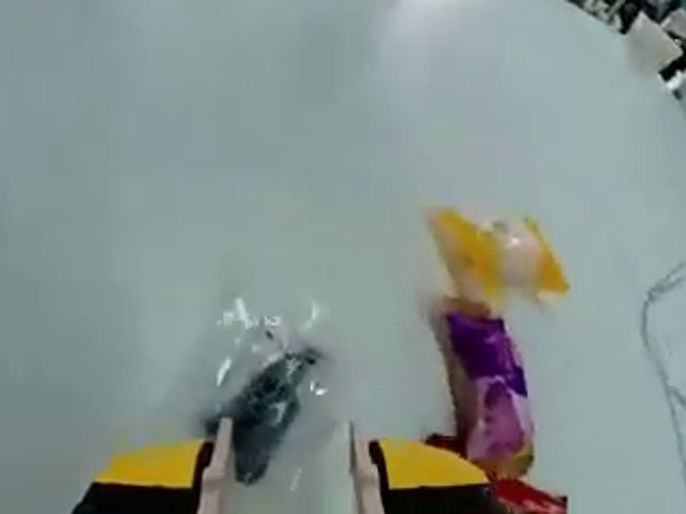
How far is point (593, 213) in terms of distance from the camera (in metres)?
0.323

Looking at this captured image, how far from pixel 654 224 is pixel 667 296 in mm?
82

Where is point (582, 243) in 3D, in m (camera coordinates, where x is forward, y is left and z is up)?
(0.297, -0.171, 0.007)

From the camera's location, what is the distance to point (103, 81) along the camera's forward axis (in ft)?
0.632

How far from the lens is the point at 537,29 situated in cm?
47.1

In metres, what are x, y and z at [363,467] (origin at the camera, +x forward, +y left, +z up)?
(0.096, -0.005, -0.047)

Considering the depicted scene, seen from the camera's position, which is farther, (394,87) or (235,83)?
(394,87)

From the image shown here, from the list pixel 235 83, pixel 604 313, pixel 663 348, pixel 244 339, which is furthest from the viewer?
pixel 663 348

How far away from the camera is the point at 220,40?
238 millimetres

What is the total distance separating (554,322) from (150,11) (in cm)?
29.8

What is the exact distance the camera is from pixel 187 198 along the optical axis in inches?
7.30

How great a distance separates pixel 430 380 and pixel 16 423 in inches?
6.52

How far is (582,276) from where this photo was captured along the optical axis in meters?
0.280

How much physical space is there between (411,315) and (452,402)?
0.044m

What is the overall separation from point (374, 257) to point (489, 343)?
0.066 metres

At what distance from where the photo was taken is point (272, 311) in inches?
7.08

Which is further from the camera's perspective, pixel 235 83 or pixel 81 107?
pixel 235 83

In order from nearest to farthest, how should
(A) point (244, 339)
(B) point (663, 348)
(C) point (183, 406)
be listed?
(C) point (183, 406), (A) point (244, 339), (B) point (663, 348)

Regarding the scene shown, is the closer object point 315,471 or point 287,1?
point 315,471

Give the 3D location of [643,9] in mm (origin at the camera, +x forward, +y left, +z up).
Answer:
(2772, -2525, 1923)

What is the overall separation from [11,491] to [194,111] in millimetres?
184

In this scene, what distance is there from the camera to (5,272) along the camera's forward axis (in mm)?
138

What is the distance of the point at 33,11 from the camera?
0.629 ft
